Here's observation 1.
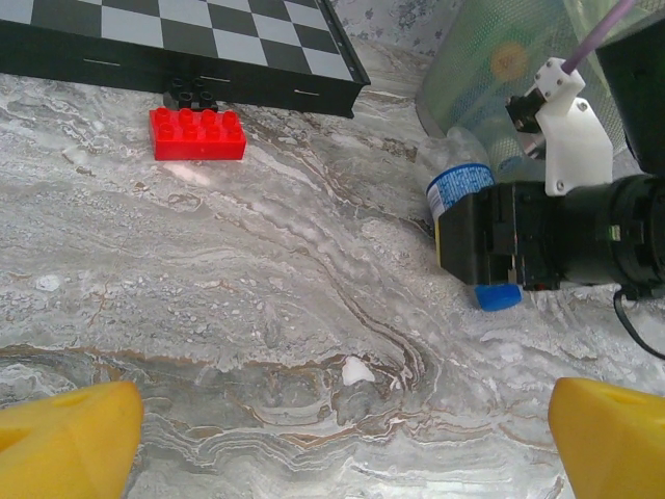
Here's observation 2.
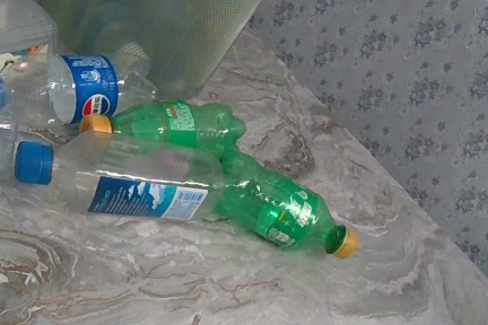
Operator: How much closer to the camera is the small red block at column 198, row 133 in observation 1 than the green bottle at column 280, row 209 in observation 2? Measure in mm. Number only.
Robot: 111
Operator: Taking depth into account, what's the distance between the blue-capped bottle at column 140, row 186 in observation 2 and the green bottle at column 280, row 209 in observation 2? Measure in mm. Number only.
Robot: 132
